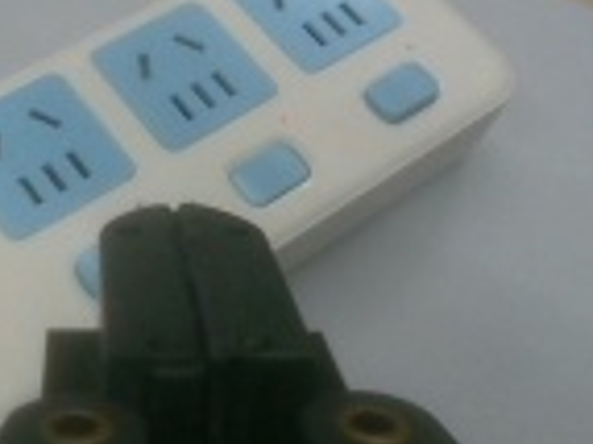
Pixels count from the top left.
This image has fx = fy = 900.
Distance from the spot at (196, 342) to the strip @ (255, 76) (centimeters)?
Approx. 14.3 cm.

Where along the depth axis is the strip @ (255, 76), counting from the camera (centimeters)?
Approx. 22.0 cm.

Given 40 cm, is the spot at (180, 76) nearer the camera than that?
Yes.

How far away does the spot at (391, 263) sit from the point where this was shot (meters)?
Approx. 0.241 m.

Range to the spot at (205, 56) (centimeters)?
Approx. 21.9 cm.

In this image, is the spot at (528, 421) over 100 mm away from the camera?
Yes.

